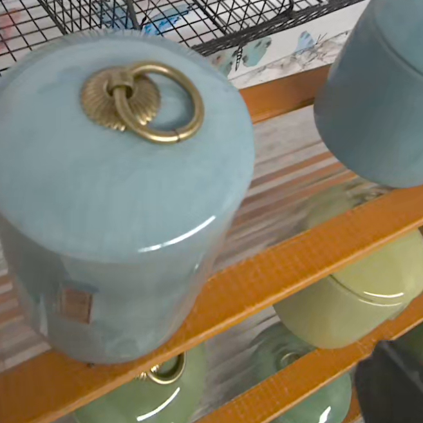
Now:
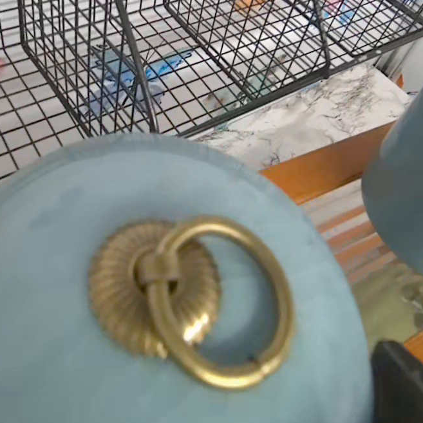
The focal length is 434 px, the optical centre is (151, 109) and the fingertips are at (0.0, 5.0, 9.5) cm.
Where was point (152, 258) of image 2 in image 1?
[115, 75]
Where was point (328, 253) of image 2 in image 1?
[237, 95]
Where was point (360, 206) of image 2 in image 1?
[315, 129]
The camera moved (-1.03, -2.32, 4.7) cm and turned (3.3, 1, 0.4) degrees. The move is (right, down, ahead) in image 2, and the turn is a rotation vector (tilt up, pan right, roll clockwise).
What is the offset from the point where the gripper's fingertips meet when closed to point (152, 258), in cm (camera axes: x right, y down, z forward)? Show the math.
Match in image 1: (115, 75)
Lens distortion: small, but non-square pixels can throw off triangulation
Estimated depth ≈ 6.9 cm
Right of the camera ≈ 0.0 cm
Down from the camera ≈ 2.2 cm
From the fingertips = (right, down, depth) − fingertips = (0.0, 2.2, 6.9) − (0.0, 5.0, 9.5) = (0.0, -2.8, -2.6) cm
Between the fingers? no
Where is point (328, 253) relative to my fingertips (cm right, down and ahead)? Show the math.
Match in image 1: (237, 95)
Lens distortion: small
With the camera's turn undone = (237, 95) rotated by (-3.3, -1, -0.4) degrees = (229, 119)
Shift in y = 119 − 253 = -134 px
Pixels from centre = 119 − 109 = 10 px
Depth = (focal length × move down − pixels from centre × move ahead) ÷ shift = (434 × (-2.32) − 10 × 4.7) ÷ (-134) = (-1006.88 − 47) ÷ (-134) = -1053.88 ÷ (-134) = 7.9 cm
Right of the camera = (x − centre x) × depth ÷ focal length = (328 − 151) × 7.9 ÷ 434 = 3.2 cm
Down from the camera = (y − centre y) × depth ÷ focal length = (253 − 109) × 7.9 ÷ 434 = 2.6 cm
From the fingertips = (right, down, depth) − fingertips = (3.2, 2.6, 7.9) − (0.0, 5.0, 9.5) = (3.2, -2.4, -1.6) cm
Between the fingers? no
